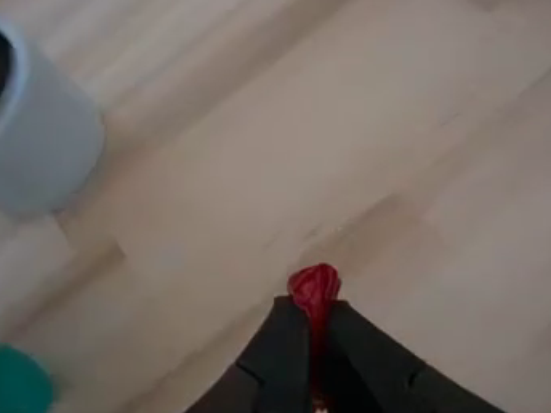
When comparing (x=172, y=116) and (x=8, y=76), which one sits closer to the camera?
(x=8, y=76)

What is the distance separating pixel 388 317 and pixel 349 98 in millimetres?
127

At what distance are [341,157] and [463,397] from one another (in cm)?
23.1

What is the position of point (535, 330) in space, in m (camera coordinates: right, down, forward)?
(0.120, 0.057, 0.238)

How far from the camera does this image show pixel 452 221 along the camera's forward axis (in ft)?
0.865

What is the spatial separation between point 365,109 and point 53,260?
0.204 m

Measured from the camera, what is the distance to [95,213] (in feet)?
1.026

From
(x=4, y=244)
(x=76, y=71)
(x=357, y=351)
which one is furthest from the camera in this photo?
(x=76, y=71)

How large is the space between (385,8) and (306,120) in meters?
0.085

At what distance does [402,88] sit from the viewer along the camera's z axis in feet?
0.972

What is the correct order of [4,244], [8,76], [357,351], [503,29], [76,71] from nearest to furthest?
[357,351] → [8,76] → [503,29] → [4,244] → [76,71]

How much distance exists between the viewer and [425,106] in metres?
0.290

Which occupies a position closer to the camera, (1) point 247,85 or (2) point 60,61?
(1) point 247,85

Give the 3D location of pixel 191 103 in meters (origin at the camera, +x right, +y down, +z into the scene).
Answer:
(-0.052, -0.064, 0.325)

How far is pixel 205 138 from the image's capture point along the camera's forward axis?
12.34 inches

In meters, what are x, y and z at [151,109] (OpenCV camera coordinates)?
(-0.078, -0.061, 0.330)

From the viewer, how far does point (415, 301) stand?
254 mm

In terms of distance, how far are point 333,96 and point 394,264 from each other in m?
0.105

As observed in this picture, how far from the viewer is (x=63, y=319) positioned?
293mm

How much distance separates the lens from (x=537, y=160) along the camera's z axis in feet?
0.872

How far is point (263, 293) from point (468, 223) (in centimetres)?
11.0

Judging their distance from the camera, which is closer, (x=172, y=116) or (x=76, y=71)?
(x=172, y=116)

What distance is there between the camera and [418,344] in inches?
9.69
